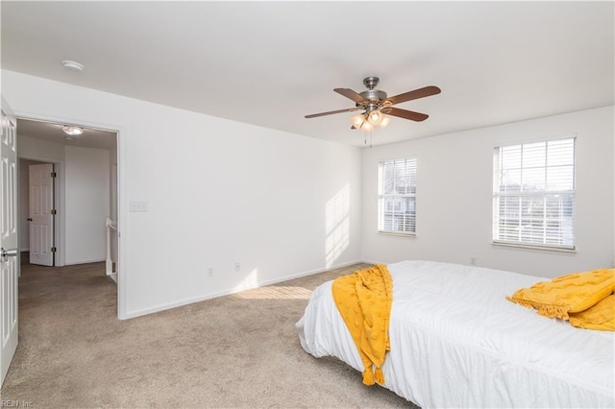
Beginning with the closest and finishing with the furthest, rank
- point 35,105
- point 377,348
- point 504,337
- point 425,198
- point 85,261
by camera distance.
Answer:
point 504,337
point 377,348
point 35,105
point 425,198
point 85,261

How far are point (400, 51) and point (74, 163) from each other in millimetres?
6602

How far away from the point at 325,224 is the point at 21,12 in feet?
14.4

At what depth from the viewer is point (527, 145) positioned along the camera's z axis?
13.5ft

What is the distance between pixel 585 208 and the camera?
3.61m

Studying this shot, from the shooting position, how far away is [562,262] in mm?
3789

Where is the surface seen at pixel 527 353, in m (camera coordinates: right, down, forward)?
(1.03, 0.70, 1.39)

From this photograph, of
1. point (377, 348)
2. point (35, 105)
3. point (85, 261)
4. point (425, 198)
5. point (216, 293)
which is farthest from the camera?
point (85, 261)

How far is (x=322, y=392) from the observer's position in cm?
200

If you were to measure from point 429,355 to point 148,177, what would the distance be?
10.8ft

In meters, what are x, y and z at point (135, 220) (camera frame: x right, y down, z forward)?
(-1.94, 0.18, 3.33)

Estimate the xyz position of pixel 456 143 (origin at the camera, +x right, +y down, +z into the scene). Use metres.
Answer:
(2.38, -0.97, 4.71)

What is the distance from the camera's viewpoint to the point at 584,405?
3.95 feet

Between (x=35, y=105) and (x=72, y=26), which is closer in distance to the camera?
(x=72, y=26)

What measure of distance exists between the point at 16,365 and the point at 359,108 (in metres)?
3.39

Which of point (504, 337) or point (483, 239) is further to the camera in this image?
point (483, 239)

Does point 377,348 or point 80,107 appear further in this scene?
point 80,107

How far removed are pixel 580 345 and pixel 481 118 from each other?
3.31 m

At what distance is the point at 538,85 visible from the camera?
288cm

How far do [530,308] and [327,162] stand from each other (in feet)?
13.0

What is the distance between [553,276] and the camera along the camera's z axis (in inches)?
153

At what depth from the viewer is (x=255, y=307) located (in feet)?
11.6

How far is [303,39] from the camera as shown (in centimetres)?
208
